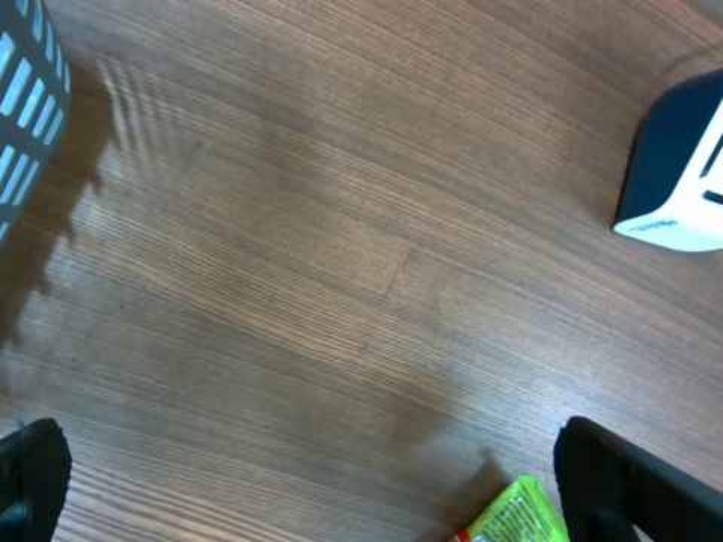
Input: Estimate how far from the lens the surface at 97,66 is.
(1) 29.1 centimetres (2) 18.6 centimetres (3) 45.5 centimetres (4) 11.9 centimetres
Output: 1
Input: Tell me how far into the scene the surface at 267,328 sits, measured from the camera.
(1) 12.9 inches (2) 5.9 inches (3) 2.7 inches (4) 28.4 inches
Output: 1
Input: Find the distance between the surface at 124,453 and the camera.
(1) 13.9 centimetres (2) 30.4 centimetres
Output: 2
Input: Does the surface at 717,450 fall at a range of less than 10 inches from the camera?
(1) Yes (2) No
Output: 2
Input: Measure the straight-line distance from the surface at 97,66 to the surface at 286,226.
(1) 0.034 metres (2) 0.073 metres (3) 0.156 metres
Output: 3
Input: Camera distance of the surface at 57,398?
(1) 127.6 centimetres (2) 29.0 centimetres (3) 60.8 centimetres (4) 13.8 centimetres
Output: 2
